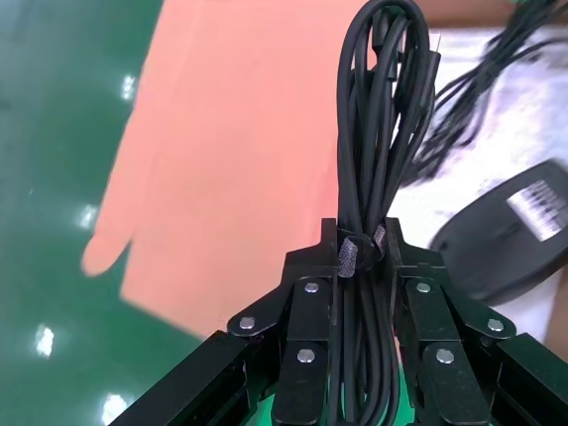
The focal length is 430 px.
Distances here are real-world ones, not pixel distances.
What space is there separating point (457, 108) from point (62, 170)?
45.0cm

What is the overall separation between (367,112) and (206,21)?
32.5cm

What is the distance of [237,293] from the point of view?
0.329 meters

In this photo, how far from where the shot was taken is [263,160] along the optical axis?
342 mm

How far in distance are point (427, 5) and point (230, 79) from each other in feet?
0.562

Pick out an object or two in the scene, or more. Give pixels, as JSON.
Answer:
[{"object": "data cable", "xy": [378, 111]}, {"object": "mouse", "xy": [520, 231]}]

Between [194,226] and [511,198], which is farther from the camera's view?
[194,226]

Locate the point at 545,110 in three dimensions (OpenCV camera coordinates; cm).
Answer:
(15.8, -6.3, 24.5)

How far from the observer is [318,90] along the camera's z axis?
0.323 metres

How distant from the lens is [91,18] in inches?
22.34

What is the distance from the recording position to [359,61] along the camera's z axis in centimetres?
14.1

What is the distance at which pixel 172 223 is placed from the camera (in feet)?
1.273

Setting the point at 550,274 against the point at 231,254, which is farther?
the point at 231,254

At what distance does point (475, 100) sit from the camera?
27.3 cm

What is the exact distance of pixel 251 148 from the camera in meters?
0.352

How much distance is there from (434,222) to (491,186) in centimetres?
4.2

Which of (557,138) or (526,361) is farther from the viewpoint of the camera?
(557,138)

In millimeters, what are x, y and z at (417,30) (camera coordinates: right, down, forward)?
(44, -60, 138)
